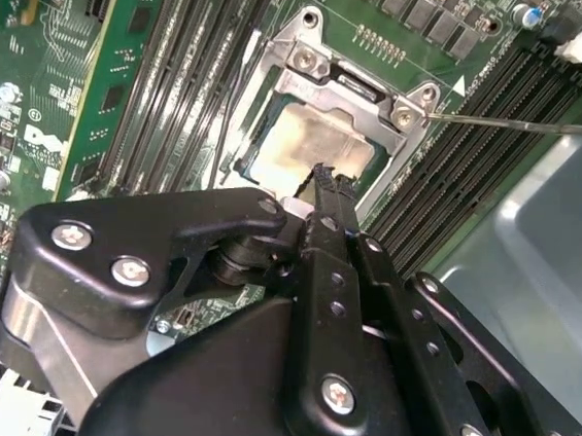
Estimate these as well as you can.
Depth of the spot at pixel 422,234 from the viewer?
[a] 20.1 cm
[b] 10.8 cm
a
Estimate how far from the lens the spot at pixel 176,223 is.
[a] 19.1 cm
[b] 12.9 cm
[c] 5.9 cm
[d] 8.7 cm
d
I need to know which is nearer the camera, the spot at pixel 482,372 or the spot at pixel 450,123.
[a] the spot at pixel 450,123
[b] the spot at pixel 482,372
b
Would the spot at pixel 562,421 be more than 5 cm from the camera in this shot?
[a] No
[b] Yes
b
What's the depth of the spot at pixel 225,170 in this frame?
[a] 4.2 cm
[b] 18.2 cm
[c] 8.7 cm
b
